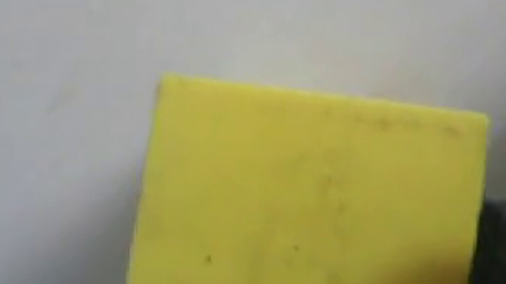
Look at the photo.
For the fingers to line up with the yellow cube at 302,248, the hand should shift 1.4 centimetres to the right.
Along the tool axis, the yellow cube at 302,248 sits beyond the tool tip by 1.0 centimetres.
